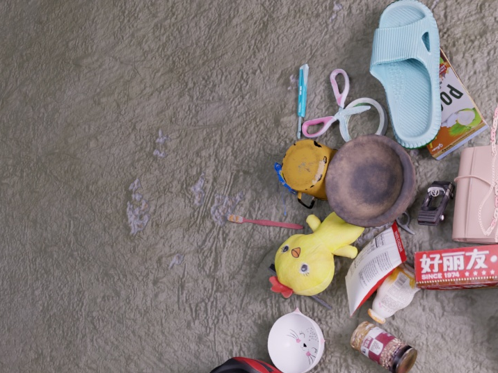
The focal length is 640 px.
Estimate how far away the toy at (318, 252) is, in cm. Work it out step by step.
Edges: (343, 219), (275, 292)
Real span parallel to the image plane ≈ 18.4 cm
Apparent span = √((343 - 275)² + (292 - 219)²) = 100 px
Depth = focal length × real span / apparent span = 640 × 18.4 / 100 = 117.8 cm
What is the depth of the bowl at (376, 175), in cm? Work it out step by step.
Edges: (371, 134), (371, 227)
Real span parallel to the image plane ≈ 16.3 cm
Apparent span = 227 - 134 = 93 px
Depth = focal length × real span / apparent span = 640 × 16.3 / 93 = 112.2 cm
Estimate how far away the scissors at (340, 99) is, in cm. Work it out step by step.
Edges: (344, 70), (305, 137)
Real span parallel to the image plane ≈ 14.7 cm
Apparent span = √((344 - 305)² + (137 - 70)²) = 78 px
Depth = focal length × real span / apparent span = 640 × 14.7 / 78 = 120.6 cm
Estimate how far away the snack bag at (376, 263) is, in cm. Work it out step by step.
Edges: (395, 222), (350, 315)
Real span parallel to the image plane ≈ 17.9 cm
Apparent span = √((395 - 350)² + (315 - 222)²) = 103 px
Depth = focal length × real span / apparent span = 640 × 17.9 / 103 = 111.2 cm
